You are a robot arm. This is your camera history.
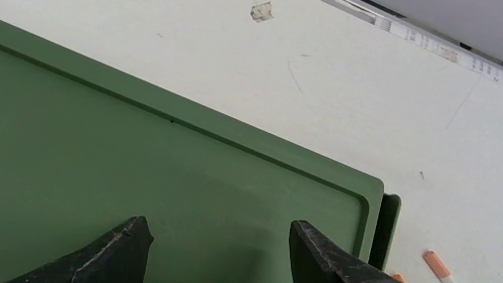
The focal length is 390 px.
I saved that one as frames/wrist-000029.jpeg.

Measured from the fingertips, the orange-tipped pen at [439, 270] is 37.9 centimetres away.
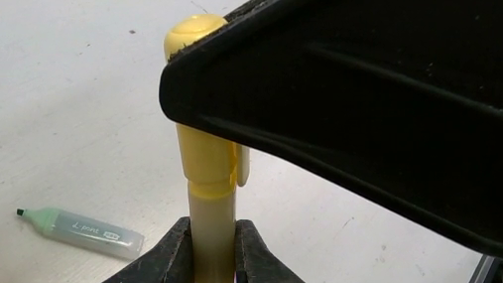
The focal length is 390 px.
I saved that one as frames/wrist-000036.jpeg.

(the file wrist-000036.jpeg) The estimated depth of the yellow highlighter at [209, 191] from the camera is 10.7 centimetres.
